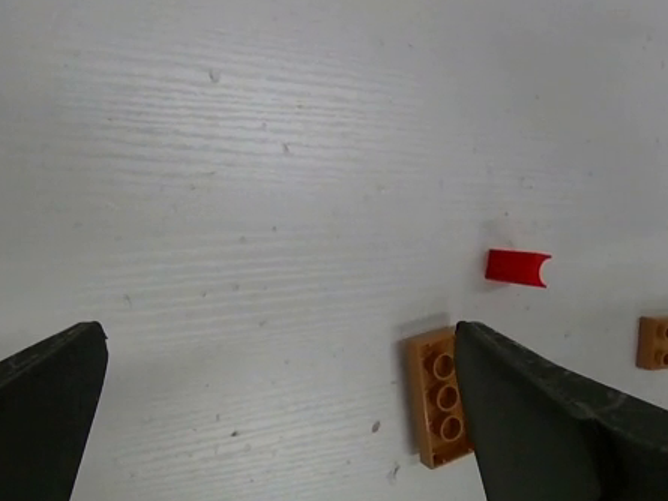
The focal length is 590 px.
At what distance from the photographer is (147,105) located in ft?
0.725

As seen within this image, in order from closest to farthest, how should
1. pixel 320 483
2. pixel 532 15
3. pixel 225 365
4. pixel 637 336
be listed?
pixel 225 365
pixel 320 483
pixel 532 15
pixel 637 336

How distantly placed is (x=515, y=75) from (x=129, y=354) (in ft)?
0.755

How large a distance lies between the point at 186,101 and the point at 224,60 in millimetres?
23

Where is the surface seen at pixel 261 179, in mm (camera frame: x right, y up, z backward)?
(-30, 30, -245)

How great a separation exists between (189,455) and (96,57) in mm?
159

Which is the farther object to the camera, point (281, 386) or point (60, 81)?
point (281, 386)

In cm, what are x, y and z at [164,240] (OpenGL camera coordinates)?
(-6.6, 0.4, -22.7)

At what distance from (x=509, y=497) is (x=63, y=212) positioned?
174 mm

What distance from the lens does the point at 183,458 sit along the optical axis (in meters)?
0.235

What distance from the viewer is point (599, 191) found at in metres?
0.340

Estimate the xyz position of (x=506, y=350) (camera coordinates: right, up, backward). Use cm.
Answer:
(3.5, -2.0, -12.0)

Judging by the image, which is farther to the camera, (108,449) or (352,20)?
(352,20)

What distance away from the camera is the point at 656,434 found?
7.8 centimetres

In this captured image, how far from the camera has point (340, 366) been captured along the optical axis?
0.876 feet

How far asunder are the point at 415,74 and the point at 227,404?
0.171m

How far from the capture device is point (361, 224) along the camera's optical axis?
10.55 inches

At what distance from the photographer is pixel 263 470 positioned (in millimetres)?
252

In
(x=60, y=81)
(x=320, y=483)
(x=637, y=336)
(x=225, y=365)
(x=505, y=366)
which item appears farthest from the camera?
(x=637, y=336)

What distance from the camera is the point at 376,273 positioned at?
273 mm

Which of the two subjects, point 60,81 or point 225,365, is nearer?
point 60,81

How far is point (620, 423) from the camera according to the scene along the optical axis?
0.083 meters

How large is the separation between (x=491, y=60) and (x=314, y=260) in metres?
0.137
